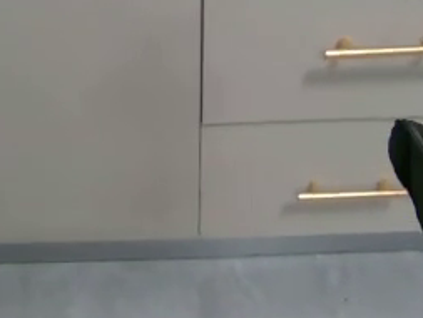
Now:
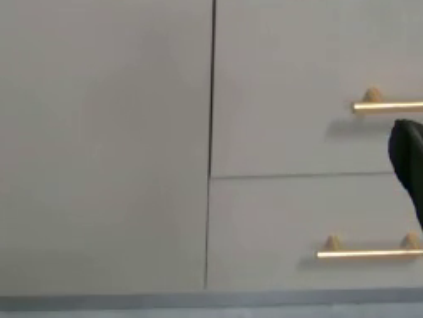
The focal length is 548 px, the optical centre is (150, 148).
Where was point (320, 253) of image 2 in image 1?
[300, 195]
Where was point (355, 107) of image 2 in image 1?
[327, 54]
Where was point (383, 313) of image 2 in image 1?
[362, 260]
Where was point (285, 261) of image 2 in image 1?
[270, 208]
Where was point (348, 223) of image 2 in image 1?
[326, 169]
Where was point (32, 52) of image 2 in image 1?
[45, 7]
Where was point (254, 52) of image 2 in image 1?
[238, 6]
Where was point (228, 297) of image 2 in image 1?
[220, 248]
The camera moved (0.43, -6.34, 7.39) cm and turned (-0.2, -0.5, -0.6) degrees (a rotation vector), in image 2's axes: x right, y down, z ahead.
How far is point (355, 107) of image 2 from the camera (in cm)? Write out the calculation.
Match in image 1: (327, 54)
Lens distortion: small
With the camera's turn undone = (327, 54) rotated by (0.2, 0.5, 0.6) degrees = (333, 54)
Shift in y = 54 - 107 = -53 px
Pixels from centre = 54 - 148 = -94 px
Depth = (focal length × move down - pixels from centre × move ahead) / shift = (548 × (-6.34) - (-94) × 7.39) / (-53) = (-3474.32 - (-694.66)) / (-53) = -2779.66 / (-53) = 52.4 cm
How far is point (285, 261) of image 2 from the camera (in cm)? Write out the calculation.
Match in image 1: (270, 208)
Lens distortion: small
With the camera's turn undone = (270, 208) rotated by (0.2, 0.5, 0.6) degrees = (274, 207)
Shift in y = 207 - 261 = -54 px
Pixels from centre = 207 - 148 = 59 px
Depth = (focal length × move down - pixels from centre × move ahead) / shift = (548 × (-6.34) - 59 × 7.39) / (-54) = (-3474.32 - 436.01) / (-54) = -3910.33 / (-54) = 72.4 cm
